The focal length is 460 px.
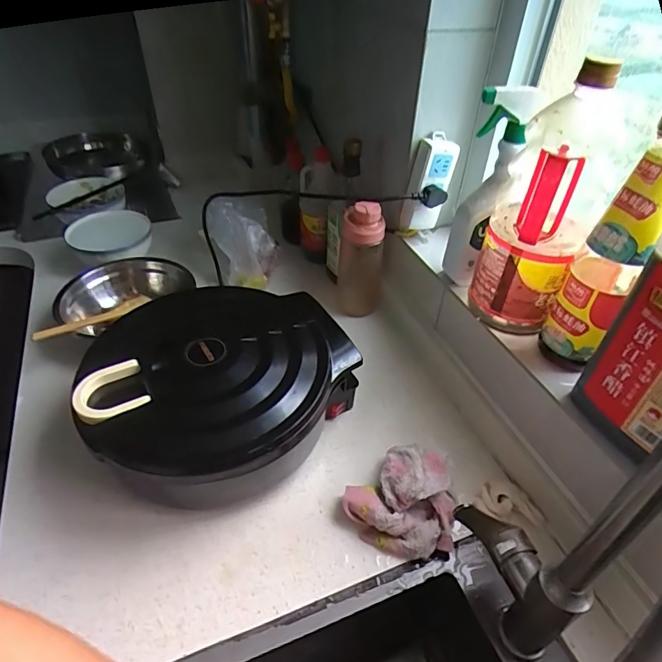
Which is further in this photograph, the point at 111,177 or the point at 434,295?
the point at 111,177

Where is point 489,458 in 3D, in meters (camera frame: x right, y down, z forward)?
(0.216, 0.174, 0.624)

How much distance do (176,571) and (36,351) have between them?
0.422 metres

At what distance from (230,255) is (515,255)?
1.875 feet

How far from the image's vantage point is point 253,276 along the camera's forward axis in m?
0.908

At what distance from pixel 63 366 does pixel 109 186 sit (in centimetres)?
94.7

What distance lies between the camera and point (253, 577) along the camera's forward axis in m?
0.490

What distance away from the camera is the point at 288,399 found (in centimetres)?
50.9

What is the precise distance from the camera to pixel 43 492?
1.895 ft

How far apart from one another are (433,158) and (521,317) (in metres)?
0.269

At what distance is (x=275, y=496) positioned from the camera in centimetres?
56.0

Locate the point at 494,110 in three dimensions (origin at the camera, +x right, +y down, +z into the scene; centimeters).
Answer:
(19.0, -25.7, 53.2)

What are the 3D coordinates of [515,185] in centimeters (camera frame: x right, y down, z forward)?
(20.9, -16.6, 52.0)

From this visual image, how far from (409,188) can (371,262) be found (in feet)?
0.441

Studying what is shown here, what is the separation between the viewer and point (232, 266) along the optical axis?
36.15 inches

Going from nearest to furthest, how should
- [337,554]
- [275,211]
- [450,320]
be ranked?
[337,554] → [450,320] → [275,211]

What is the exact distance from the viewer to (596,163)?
458 millimetres

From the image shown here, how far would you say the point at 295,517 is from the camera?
0.541 meters

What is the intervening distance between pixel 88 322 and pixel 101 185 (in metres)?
0.922

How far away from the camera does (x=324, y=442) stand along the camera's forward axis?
611 mm

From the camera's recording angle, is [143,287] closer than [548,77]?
No

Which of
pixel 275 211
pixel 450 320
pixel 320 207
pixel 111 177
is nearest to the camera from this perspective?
pixel 450 320

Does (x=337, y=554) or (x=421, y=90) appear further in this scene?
(x=421, y=90)
